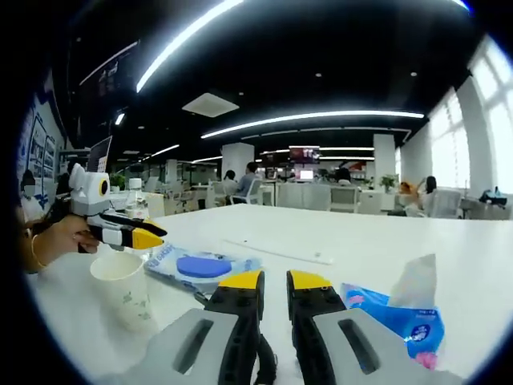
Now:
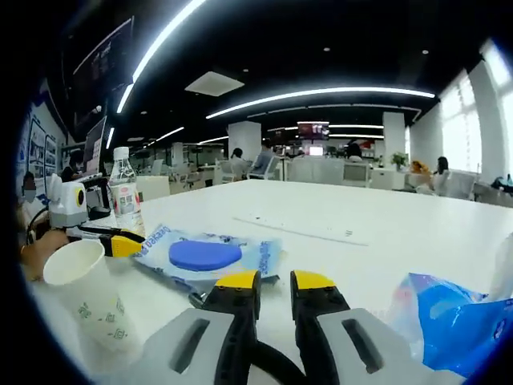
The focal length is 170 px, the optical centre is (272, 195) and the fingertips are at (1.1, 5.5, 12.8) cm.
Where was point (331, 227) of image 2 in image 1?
[308, 250]
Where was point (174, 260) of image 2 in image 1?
[181, 269]
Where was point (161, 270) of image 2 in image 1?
[173, 276]
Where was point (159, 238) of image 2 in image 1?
[167, 254]
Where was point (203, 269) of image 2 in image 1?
[203, 276]
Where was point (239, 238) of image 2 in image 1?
[229, 256]
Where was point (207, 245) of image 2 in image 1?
[205, 260]
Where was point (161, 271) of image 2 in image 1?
[173, 277]
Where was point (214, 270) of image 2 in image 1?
[213, 277]
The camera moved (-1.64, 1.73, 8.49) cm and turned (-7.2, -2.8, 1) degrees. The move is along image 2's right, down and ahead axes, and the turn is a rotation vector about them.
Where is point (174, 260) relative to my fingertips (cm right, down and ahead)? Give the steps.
Same point in image 1: (181, 269)
Lens distortion: too large to triangulate
Depth: about 17.3 cm
Right of the camera: about -12.1 cm
Down from the camera: about 8.0 cm
Offset = (right, down, depth) - fingertips = (-12.1, 8.0, 17.3) - (1.1, 5.5, 12.8) = (-13.2, 2.5, 4.5) cm
Is that point where the fingertips would close? no
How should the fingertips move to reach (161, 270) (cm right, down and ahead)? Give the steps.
Same point in image 1: (173, 276)
Lens distortion: significant, but it mostly cancels in the depth
Corrected for the turn = (173, 276) rotated by (7.2, 2.8, -1) degrees = (189, 251)
Shift in x = 189 - 161 = 28 px
Pixels from centre = 189 - 272 = -83 px
Depth = (focal length * move right - pixels from centre * move ahead) / shift = (170 * (-1.64) - (-83) * 8.49) / 28 = (-278.8 - (-704.67)) / 28 = 425.87 / 28 = 15.2 cm
Right of the camera: about -12.9 cm
Down from the camera: about 8.7 cm
Offset = (right, down, depth) - fingertips = (-12.9, 8.7, 15.2) - (1.1, 5.5, 12.8) = (-14.0, 3.2, 2.4) cm
Is that point where the fingertips would close? no
